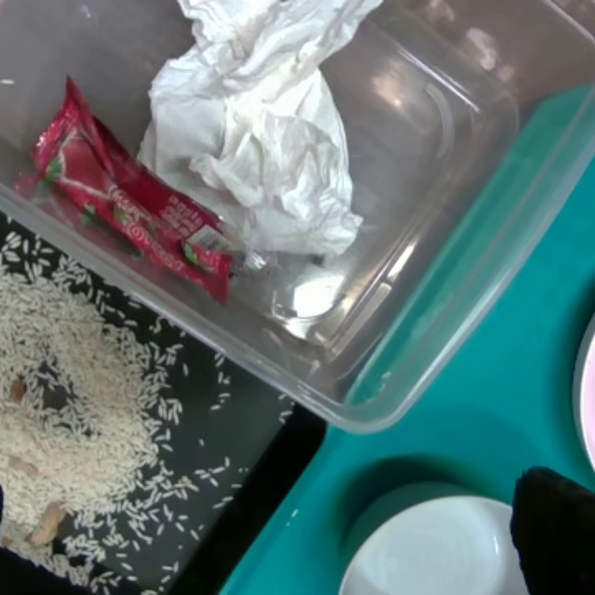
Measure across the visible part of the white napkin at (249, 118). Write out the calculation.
Real size ≈ 9.2 cm
Opposite edges: (153, 110), (342, 127)
Size in pixels = √((342 − 153)² + (127 − 110)²) = 190 px
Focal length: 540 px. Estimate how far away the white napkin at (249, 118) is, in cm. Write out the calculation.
Depth = focal length × real size / size in pixels = 540 × 9.2 / 190 = 26.1 cm
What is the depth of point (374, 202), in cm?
29.2
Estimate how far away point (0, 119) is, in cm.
27.4
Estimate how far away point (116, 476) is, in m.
0.297
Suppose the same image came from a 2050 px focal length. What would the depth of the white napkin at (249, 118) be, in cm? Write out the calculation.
Depth = focal length × real size / size in pixels = 2050 × 9.2 / 190 = 99.3 cm
